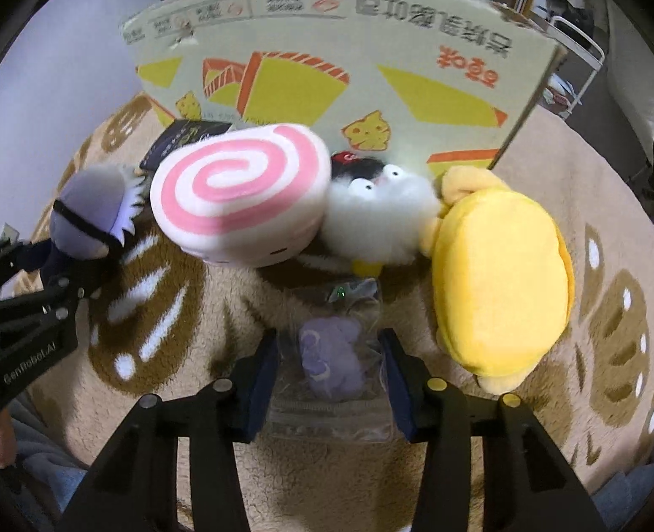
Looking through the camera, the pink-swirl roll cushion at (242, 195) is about 8.9 centimeters away.
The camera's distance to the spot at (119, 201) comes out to 10.9 centimeters.
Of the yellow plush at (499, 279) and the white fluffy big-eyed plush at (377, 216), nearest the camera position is the yellow plush.
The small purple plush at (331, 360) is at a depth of 10.2 centimeters.
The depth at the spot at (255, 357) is 9.1 centimeters.
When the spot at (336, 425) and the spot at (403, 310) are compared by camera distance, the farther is the spot at (403, 310).
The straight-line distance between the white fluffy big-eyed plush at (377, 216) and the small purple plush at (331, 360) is 6.3 centimeters.
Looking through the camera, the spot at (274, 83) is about 10.4 centimeters away.
